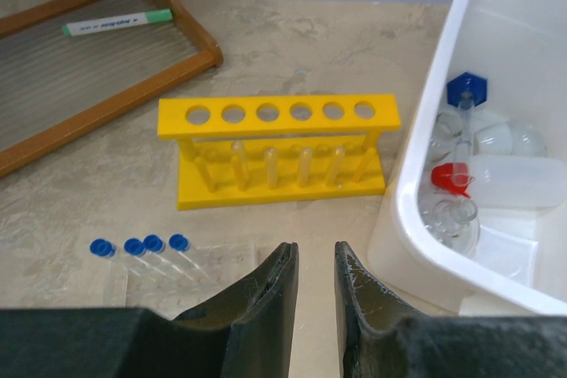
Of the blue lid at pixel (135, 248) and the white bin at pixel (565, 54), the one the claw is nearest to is the blue lid.
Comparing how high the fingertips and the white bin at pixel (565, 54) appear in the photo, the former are lower.
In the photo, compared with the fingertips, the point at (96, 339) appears lower.
